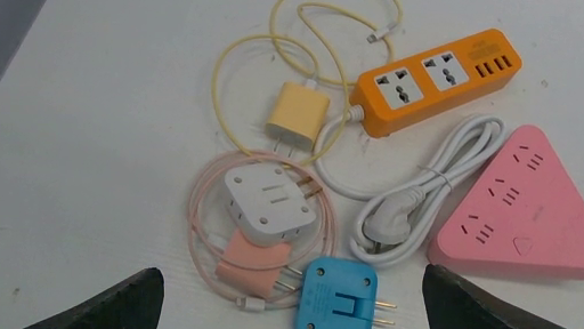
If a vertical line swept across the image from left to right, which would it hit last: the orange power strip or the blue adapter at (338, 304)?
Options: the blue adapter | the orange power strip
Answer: the orange power strip
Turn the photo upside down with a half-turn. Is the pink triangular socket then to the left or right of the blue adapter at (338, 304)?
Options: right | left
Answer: left
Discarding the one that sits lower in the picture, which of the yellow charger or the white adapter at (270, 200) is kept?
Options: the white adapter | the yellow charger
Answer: the yellow charger
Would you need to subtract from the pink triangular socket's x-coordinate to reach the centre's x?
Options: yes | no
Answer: yes
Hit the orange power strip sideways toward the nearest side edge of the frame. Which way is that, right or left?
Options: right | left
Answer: right
